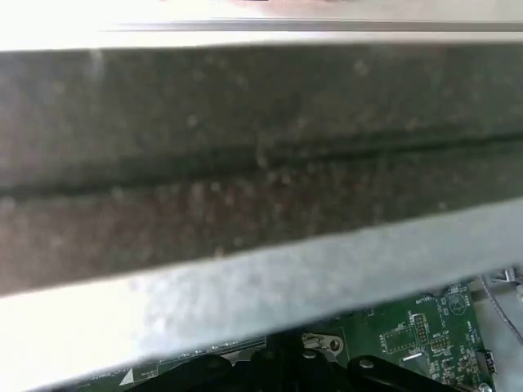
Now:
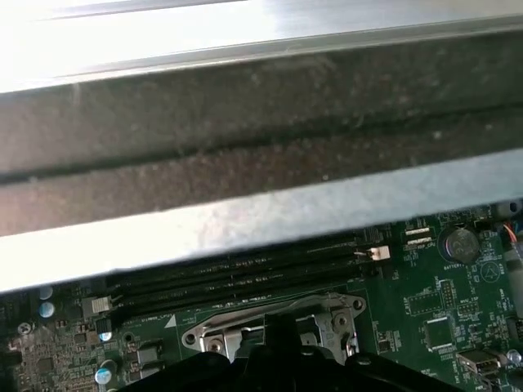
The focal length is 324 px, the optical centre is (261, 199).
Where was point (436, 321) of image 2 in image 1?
[412, 358]
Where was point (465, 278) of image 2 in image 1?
[436, 312]
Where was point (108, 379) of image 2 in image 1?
out of view
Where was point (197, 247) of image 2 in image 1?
[281, 315]
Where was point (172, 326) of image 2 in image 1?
[128, 382]
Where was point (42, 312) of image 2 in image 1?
out of view
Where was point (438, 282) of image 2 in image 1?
[411, 316]
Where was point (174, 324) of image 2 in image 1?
[131, 380]
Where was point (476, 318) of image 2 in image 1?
[448, 352]
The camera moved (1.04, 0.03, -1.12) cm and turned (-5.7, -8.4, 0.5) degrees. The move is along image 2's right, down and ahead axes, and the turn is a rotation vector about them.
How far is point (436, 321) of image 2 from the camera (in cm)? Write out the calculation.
Same point in image 1: (412, 358)
Lens distortion: small
With the camera's turn undone = (412, 358) rotated by (5.7, 8.4, -0.5) degrees = (467, 329)
Disparity in x = 467 - 436 = 31 px
Pixels from centre = 467 - 261 = 206 px
Depth = (focal length * move right - pixels from centre * move ahead) / disparity = (324 * 1.04 - 206 * (-1.12)) / 31 = (336.96 - (-230.72)) / 31 = 567.68 / 31 = 18.3 cm
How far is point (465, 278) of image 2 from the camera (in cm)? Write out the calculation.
Same point in image 1: (436, 312)
Lens distortion: small
With the camera's turn undone = (436, 312) rotated by (5.7, 8.4, -0.5) degrees = (497, 284)
Disparity in x = 497 - 465 = 32 px
Pixels from centre = 497 - 261 = 236 px
Depth = (focal length * move right - pixels from centre * move ahead) / disparity = (324 * 1.04 - 236 * (-1.12)) / 32 = (336.96 - (-264.32)) / 32 = 601.28 / 32 = 18.8 cm
